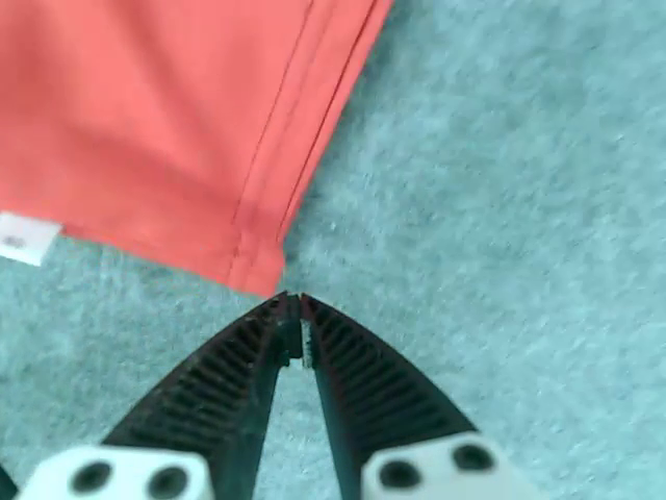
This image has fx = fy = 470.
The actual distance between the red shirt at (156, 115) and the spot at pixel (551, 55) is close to 15.7 centimetres.
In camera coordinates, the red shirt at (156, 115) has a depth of 16.3 centimetres.
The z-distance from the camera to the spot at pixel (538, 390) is 25.8 centimetres.
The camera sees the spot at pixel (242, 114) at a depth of 16.8 centimetres.
